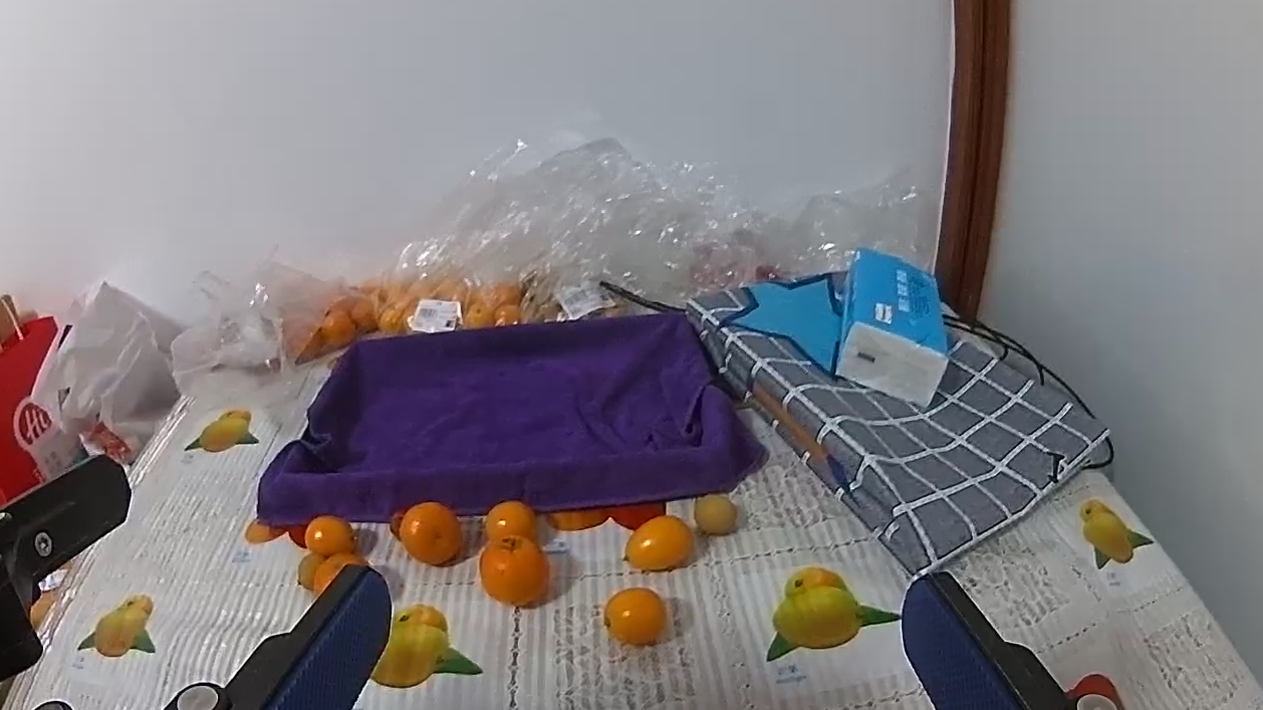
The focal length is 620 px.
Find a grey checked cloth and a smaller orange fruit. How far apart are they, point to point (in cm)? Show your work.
Grey checked cloth: at (937, 477), depth: about 39.2 cm
Smaller orange fruit: at (636, 614), depth: about 31.8 cm
Gap in the image plane: about 21.5 cm
Depth gap = 39.2 - 31.8 = 7.4 cm
Straight-line distance = sqrt(gap in the image plane^2 + depth gap^2) = sqrt(21.5^2 + 7.4^2) = 22.7 cm
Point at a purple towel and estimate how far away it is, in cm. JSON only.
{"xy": [569, 414], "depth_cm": 50.2}
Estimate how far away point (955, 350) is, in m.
0.521
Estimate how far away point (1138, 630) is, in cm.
28.6
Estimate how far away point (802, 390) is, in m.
0.447
